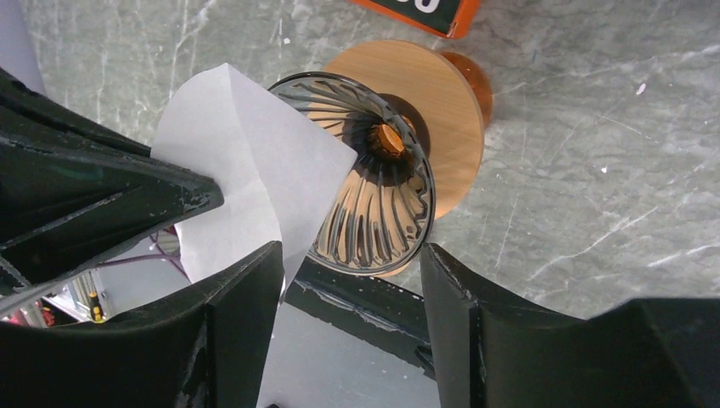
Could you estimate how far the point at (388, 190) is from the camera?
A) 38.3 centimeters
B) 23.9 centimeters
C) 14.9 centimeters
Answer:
B
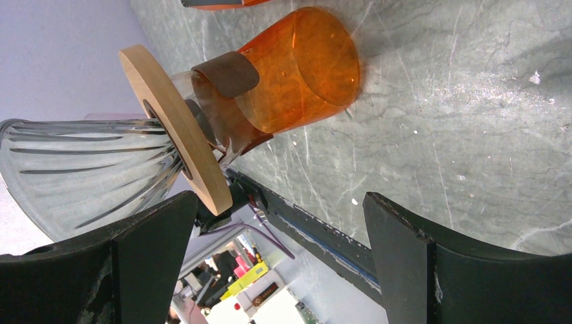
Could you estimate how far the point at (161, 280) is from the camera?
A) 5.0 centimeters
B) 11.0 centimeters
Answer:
B
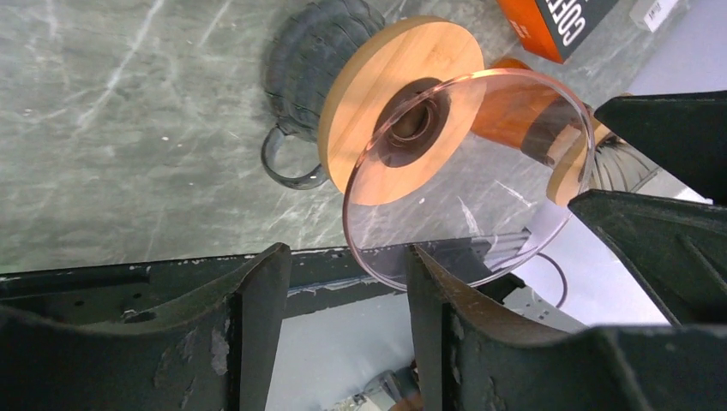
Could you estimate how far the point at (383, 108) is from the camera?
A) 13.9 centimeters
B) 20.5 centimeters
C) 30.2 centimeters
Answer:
B
